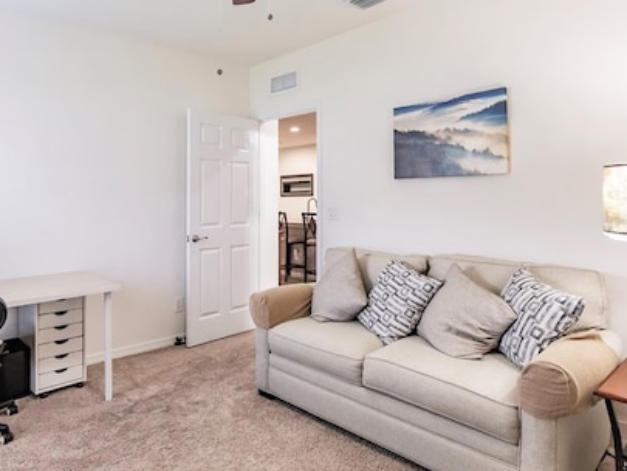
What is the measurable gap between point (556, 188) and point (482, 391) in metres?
1.31

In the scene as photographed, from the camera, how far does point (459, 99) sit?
2.96m

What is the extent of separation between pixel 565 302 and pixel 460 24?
1867 mm

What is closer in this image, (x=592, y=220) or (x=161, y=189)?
(x=592, y=220)

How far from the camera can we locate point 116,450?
2.32 m

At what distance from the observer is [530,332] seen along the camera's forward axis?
2.19m

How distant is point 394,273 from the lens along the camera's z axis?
2.86 m

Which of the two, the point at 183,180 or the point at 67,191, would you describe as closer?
the point at 67,191

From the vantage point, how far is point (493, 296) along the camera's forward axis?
2379mm

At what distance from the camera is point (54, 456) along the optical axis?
2240 mm

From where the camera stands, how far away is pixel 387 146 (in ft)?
11.1

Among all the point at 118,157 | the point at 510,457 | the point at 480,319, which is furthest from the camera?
the point at 118,157

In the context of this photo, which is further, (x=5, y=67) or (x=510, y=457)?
(x=5, y=67)

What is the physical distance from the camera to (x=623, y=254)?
248 centimetres

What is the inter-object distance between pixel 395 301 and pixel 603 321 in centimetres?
100

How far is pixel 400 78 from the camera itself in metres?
3.27

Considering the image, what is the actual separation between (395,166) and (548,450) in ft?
6.58

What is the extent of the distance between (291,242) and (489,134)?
4722 millimetres

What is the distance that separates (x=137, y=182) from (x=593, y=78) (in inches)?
127

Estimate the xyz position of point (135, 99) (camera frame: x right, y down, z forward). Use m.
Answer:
(-1.50, -1.15, 3.57)

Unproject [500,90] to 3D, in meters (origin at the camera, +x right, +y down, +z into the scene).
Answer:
(1.13, -0.89, 2.78)

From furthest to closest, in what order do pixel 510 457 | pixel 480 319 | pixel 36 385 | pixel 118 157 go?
pixel 118 157 > pixel 36 385 > pixel 480 319 > pixel 510 457

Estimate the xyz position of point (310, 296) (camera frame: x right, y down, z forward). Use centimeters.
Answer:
(-3, 41, 315)
